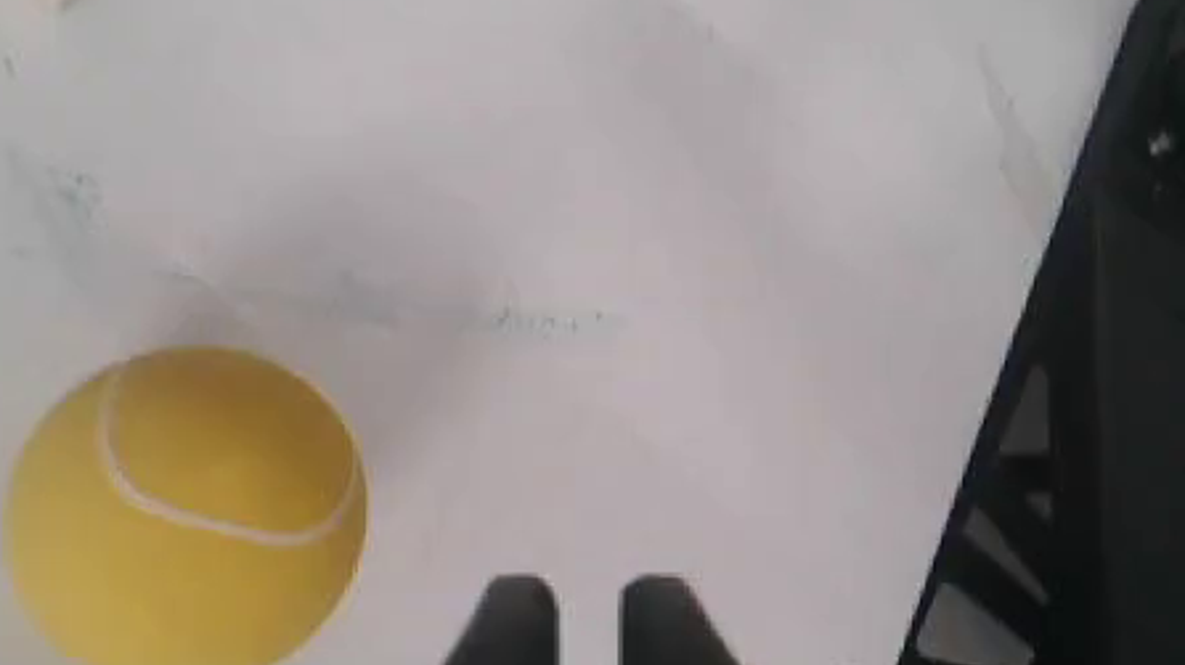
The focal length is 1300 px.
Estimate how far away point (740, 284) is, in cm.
34.0
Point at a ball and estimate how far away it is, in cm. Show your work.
Location: (189, 502)
Endpoints: (6, 520), (364, 520)
Size in the image = 364 - 6 = 358 px
Real size ≈ 5.5 cm
Depth = focal length * real size / size in the image = 1300 * 5.5 / 358 = 20.0 cm
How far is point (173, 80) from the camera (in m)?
0.280
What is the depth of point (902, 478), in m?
0.346
